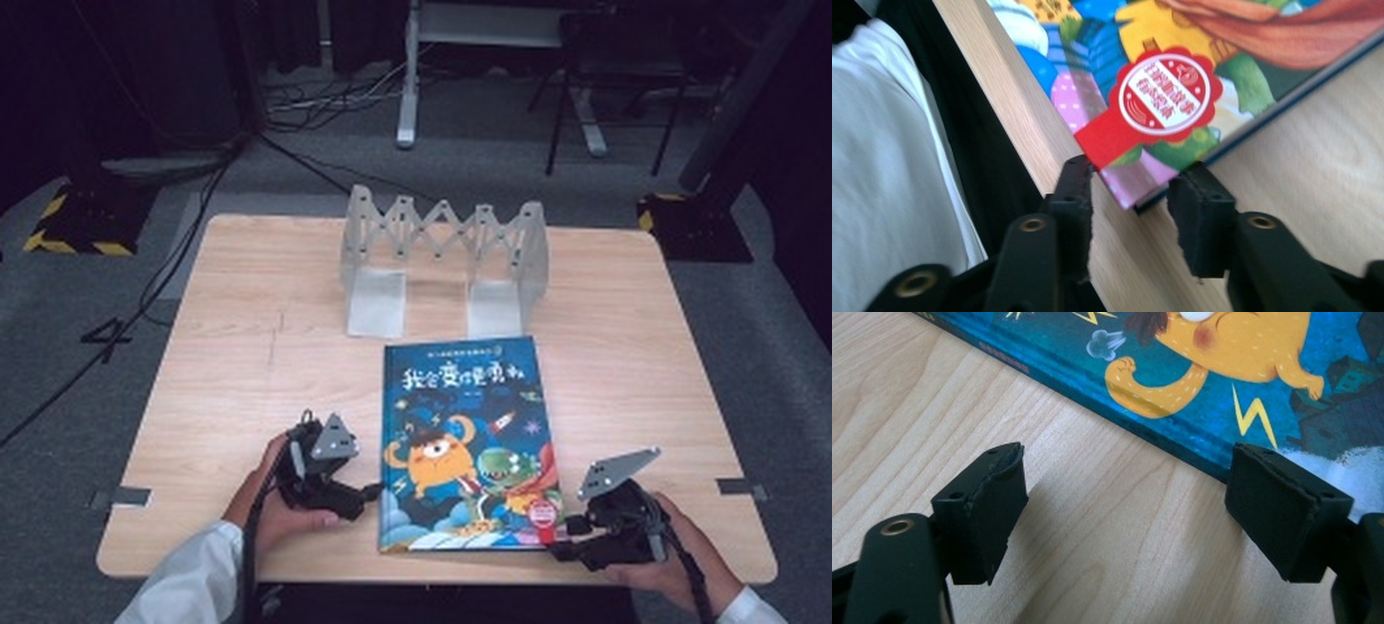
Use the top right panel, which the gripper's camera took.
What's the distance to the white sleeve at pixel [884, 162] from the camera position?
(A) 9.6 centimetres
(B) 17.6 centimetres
(B) 17.6 centimetres
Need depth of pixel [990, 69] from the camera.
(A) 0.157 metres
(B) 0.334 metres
(A) 0.157 metres
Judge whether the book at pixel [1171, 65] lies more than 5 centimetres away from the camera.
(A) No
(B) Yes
(B) Yes
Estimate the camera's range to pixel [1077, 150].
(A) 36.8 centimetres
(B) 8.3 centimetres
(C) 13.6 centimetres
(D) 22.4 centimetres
(C) 13.6 centimetres
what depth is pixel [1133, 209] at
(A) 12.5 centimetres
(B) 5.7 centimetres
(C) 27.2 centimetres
(A) 12.5 centimetres
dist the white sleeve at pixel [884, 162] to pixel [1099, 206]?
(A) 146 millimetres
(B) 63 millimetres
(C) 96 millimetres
(A) 146 millimetres
